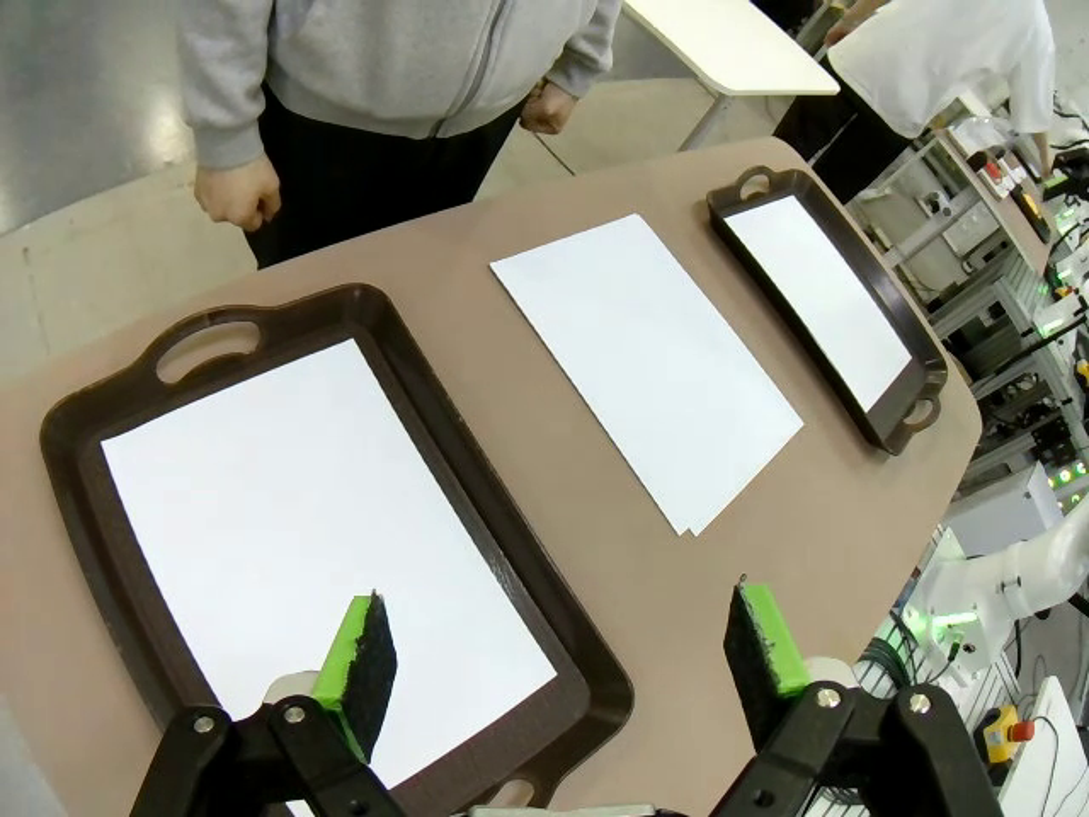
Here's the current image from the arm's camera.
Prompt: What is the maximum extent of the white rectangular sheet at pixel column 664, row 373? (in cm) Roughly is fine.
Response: 30

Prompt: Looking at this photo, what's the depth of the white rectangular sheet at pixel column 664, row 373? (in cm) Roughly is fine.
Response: 58

